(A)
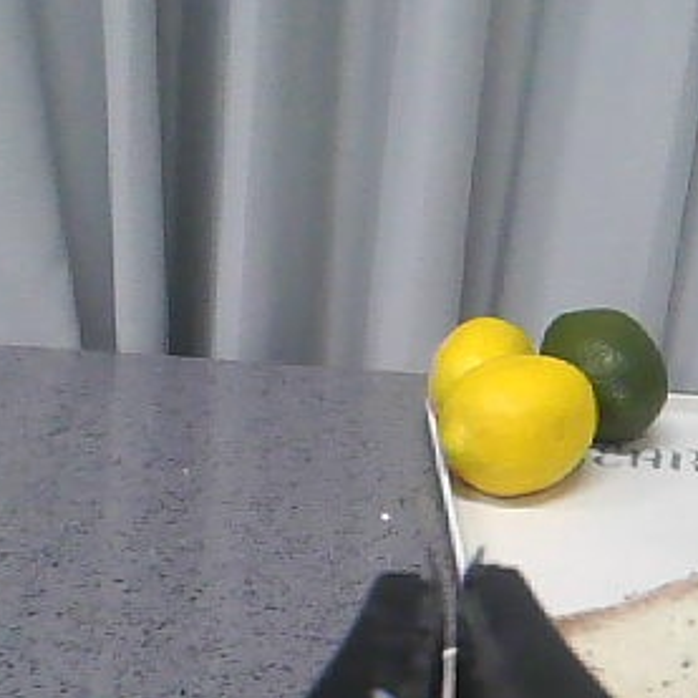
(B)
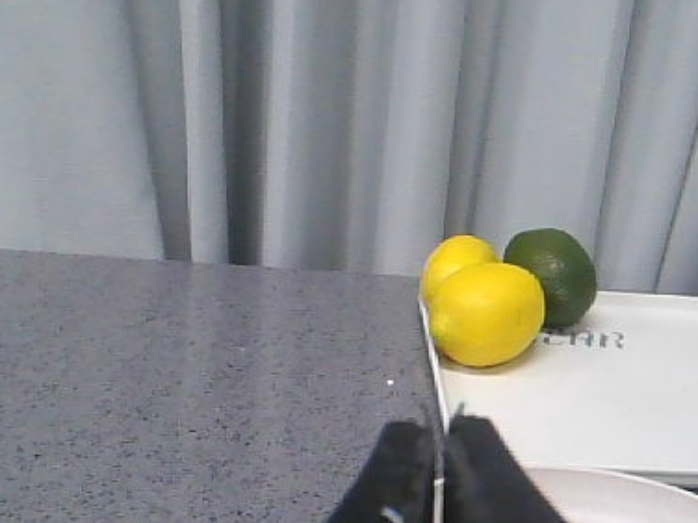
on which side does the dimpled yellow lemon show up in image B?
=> right
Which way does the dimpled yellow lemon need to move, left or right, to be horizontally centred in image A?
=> left
